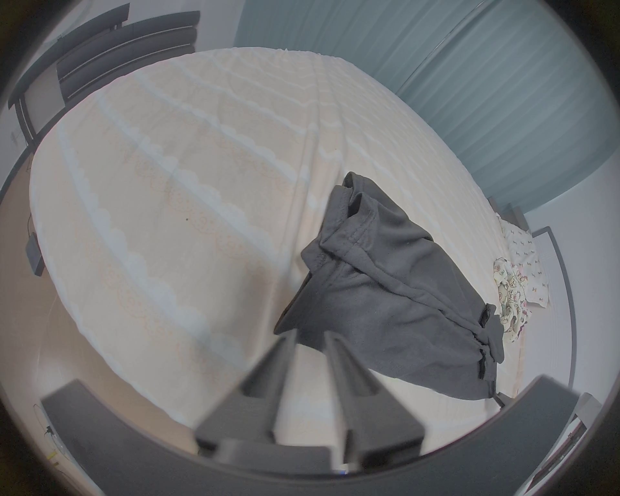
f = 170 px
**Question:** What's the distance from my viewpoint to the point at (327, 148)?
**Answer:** Somewhere near 0.200m.

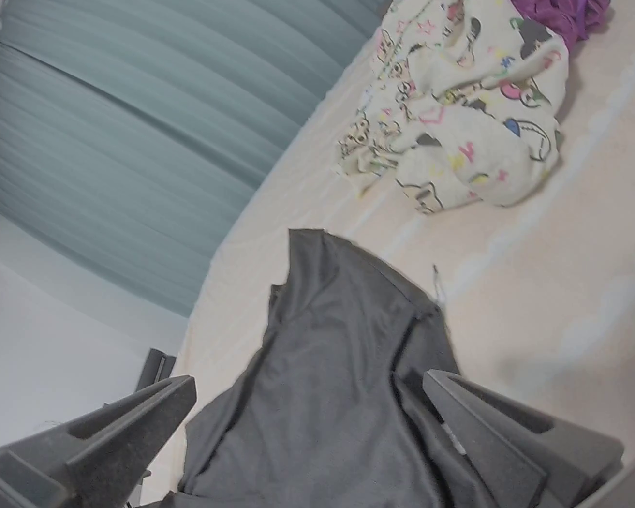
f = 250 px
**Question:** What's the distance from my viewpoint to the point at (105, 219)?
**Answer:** Somewhere near 1.578m.

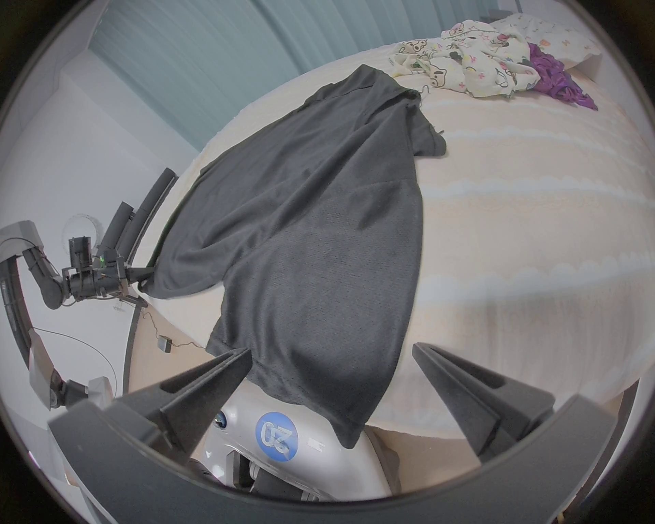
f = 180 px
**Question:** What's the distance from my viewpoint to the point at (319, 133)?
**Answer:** Somewhere near 0.214m.

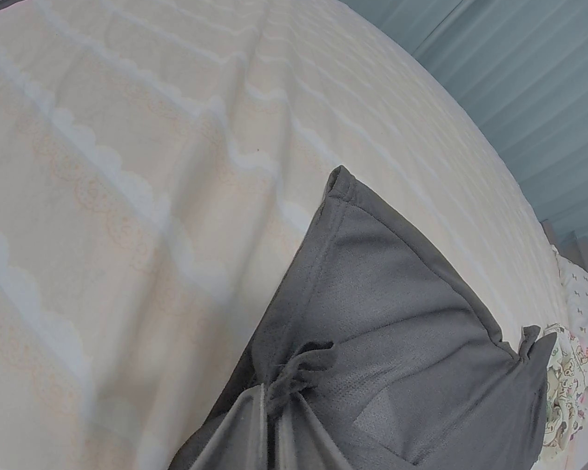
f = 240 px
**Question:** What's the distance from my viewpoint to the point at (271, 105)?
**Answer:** Somewhere near 0.196m.

